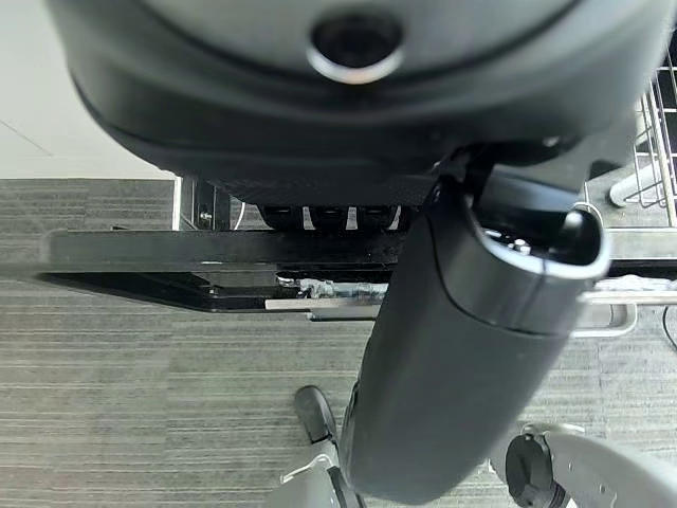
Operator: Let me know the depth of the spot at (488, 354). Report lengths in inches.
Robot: Around 2.5in.
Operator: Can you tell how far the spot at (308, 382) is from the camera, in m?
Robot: Around 0.665m.
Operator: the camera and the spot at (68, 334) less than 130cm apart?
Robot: Yes.
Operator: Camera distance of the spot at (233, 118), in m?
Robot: Around 0.051m.
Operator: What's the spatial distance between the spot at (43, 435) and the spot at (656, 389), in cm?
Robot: Around 129.0cm.
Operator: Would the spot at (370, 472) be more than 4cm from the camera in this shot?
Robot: Yes.
